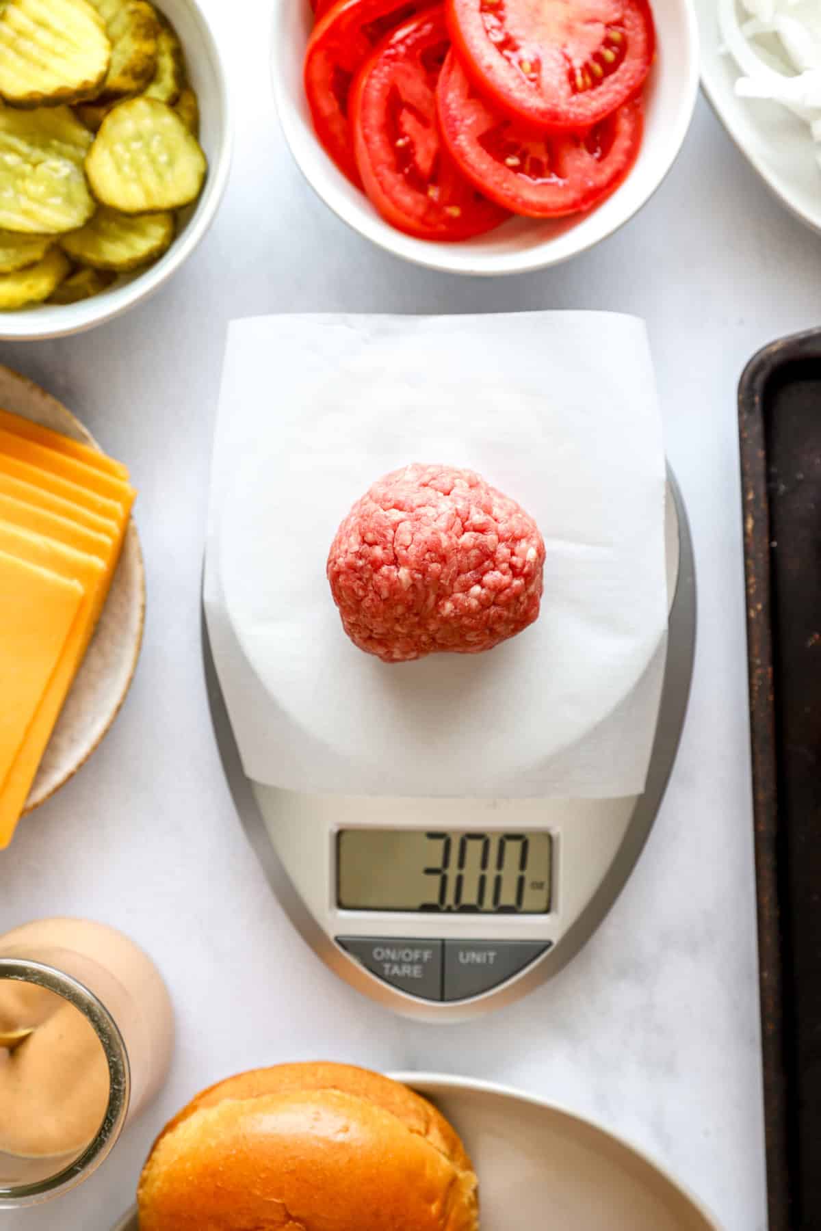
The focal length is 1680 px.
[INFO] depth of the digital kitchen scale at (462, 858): 487 millimetres.
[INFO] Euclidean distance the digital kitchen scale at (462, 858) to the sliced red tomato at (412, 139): 204 millimetres.
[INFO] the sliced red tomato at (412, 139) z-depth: 466 millimetres.
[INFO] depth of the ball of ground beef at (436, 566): 447 millimetres.
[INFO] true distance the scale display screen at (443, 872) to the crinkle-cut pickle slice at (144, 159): 220 millimetres.
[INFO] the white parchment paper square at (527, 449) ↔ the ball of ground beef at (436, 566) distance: 50 millimetres.
